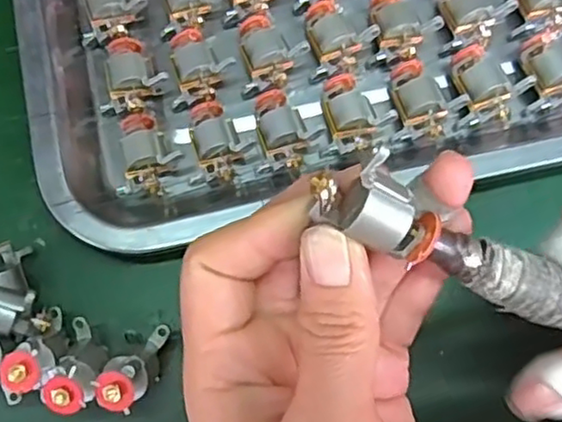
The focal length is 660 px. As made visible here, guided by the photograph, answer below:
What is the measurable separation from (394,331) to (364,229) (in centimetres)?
4.5

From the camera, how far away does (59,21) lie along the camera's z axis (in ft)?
0.98

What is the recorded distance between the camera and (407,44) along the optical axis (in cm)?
27.5

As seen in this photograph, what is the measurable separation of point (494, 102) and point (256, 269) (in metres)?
0.14

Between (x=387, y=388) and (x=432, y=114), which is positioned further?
(x=432, y=114)

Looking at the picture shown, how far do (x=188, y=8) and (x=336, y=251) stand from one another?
163 millimetres

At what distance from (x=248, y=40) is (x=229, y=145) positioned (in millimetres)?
48

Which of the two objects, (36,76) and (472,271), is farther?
(36,76)

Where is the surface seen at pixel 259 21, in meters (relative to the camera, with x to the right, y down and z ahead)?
(-0.009, -0.081, 0.282)

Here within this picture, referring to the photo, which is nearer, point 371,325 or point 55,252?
point 371,325

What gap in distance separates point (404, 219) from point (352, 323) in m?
0.03

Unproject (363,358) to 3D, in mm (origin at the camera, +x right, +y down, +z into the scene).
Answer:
(20, 36, 160)

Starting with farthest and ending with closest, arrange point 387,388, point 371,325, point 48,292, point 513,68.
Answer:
point 513,68 → point 48,292 → point 387,388 → point 371,325

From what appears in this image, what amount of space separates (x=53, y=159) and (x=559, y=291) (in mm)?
192

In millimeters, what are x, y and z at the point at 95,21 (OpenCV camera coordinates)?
(-79, -81, 284)

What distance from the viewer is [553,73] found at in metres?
0.27

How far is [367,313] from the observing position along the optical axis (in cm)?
16.4

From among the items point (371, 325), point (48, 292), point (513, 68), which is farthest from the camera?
point (513, 68)

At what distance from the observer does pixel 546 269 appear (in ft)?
0.56

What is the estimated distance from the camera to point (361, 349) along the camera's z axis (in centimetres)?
16.0

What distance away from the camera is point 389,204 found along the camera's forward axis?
159 mm

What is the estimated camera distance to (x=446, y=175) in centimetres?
16.7

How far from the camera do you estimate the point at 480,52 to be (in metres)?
0.28
